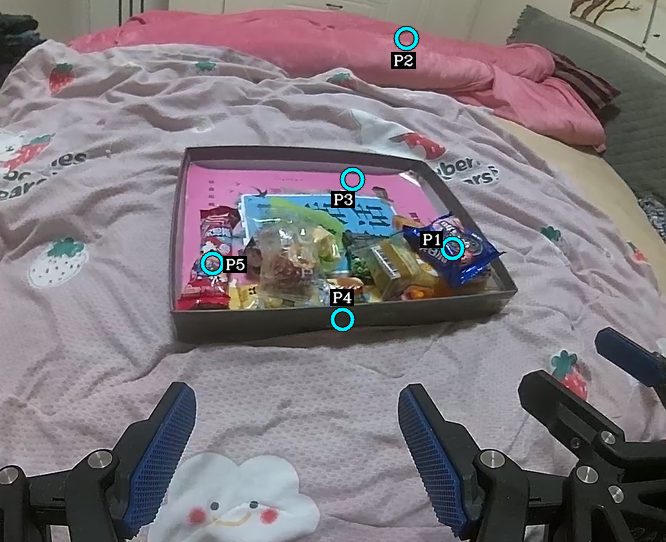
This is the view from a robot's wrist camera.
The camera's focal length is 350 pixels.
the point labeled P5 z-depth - 24.1 cm
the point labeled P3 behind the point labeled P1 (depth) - 13.7 cm
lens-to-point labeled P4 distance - 25.1 cm
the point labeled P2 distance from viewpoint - 122.1 cm
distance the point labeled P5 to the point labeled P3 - 23.6 cm
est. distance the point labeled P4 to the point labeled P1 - 11.3 cm
